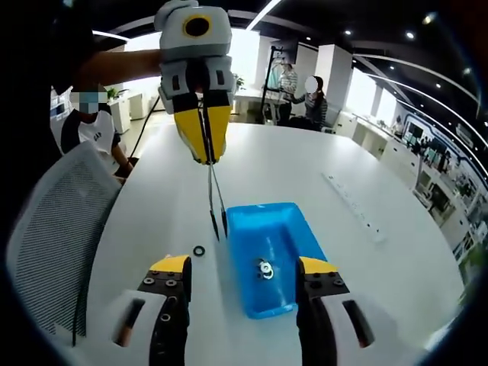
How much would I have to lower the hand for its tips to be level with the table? 10.7 centimeters
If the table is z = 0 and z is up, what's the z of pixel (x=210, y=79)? 23.0 centimeters
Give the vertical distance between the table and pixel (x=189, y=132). 18.9 centimeters
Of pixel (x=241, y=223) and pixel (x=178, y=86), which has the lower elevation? Pixel (x=241, y=223)
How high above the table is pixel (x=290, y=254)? 0.0 centimeters
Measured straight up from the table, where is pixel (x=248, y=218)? 3.1 centimeters
